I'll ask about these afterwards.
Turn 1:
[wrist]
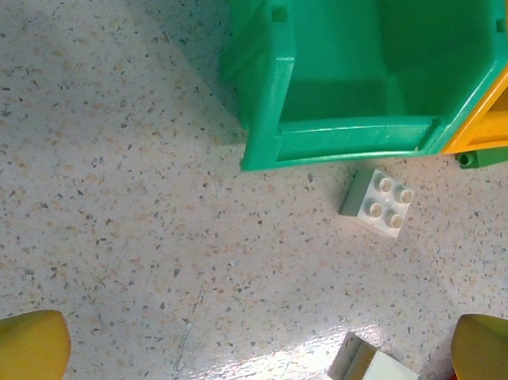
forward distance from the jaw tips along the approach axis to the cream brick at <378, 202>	13.4 cm
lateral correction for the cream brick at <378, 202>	right
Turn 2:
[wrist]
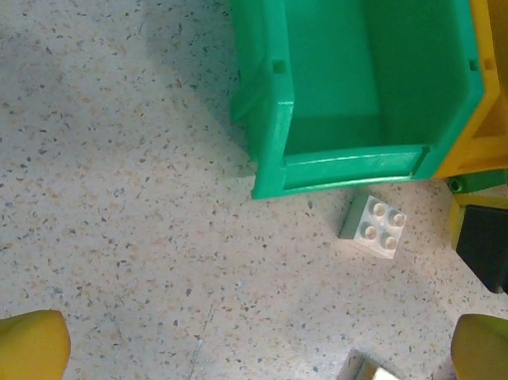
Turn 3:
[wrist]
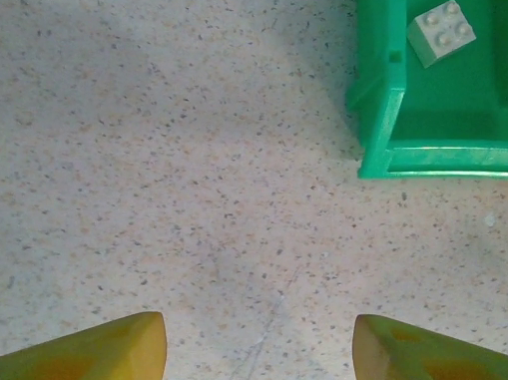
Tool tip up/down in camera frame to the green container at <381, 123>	up
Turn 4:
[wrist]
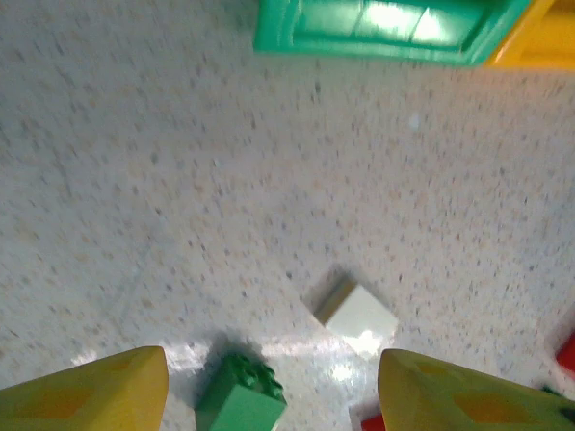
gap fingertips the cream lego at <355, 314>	13.1 cm
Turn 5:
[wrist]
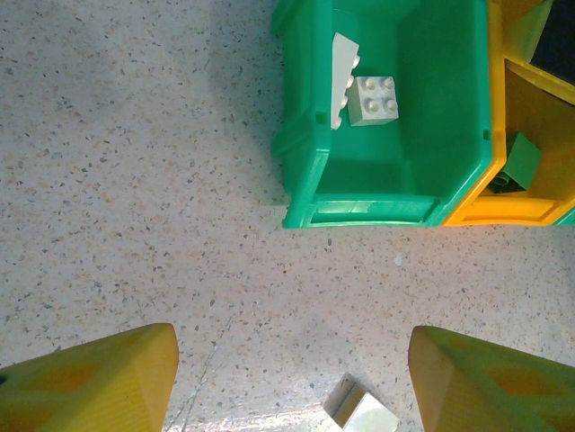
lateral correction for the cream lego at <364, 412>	right 5.2 cm
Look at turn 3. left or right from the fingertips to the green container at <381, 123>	right
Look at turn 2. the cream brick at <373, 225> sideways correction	right 7.3 cm
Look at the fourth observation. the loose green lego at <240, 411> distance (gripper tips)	11.0 cm
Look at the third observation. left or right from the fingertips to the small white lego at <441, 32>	right
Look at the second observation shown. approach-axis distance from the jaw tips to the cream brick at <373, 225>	14.5 cm
